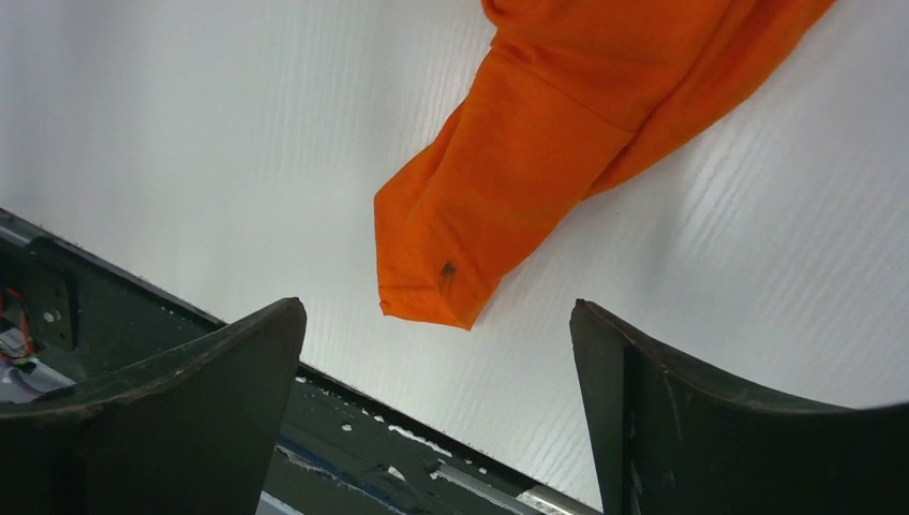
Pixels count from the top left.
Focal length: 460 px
How much lateral travel brings the tool tip in line with the orange sleeve @ 610,75?
6.0 centimeters to the right

how much further forward from fingertips to the orange sleeve @ 610,75
6.4 centimeters

